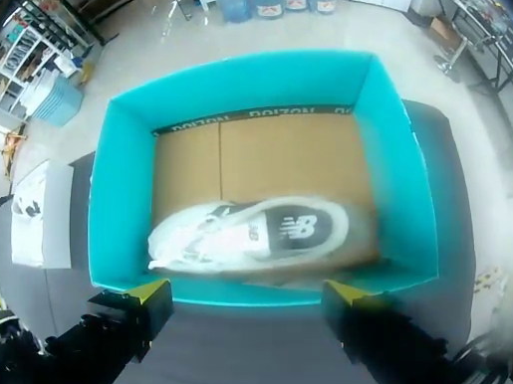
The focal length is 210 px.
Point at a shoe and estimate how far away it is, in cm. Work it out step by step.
Location: (283, 232)
Edge pixels: (257, 202), (262, 268)
Span in pixels = √((262 − 257)² + (268 − 202)²) = 66 px
Real span ≈ 7.8 cm
Distance from the camera = focal length × real span ÷ span in pixels = 210 × 7.8 ÷ 66 = 24.8 cm
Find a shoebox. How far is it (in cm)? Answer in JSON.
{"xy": [252, 127], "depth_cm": 35.6}
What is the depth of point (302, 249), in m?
0.23
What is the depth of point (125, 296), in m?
0.07
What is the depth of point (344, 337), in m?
0.07
